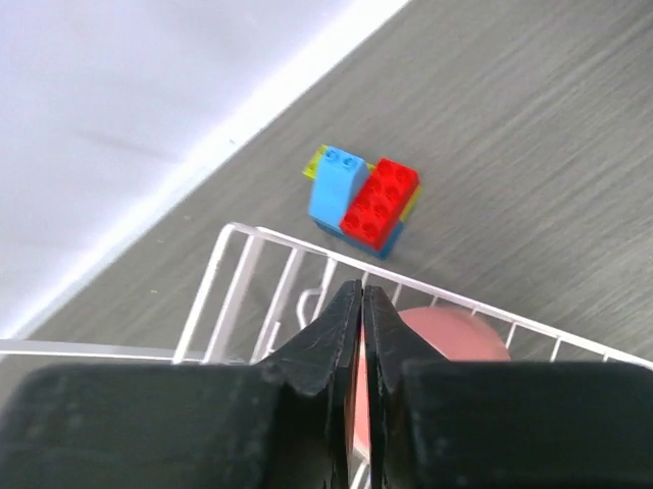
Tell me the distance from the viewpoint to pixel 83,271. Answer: Relative to the camera, pixel 83,271 sits at a depth of 0.500 meters.
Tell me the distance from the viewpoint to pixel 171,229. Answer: Relative to the camera, pixel 171,229 sits at a depth of 0.454 meters.
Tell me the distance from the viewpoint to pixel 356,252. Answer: Relative to the camera, pixel 356,252 sits at a depth of 0.361 meters.
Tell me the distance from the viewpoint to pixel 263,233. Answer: Relative to the camera, pixel 263,233 sits at a depth of 0.282 meters.
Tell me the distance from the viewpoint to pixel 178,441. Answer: Relative to the camera, pixel 178,441 sits at a depth of 0.032 meters.
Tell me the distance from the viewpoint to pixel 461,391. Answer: Relative to the camera, pixel 461,391 sits at a depth of 0.034 meters.
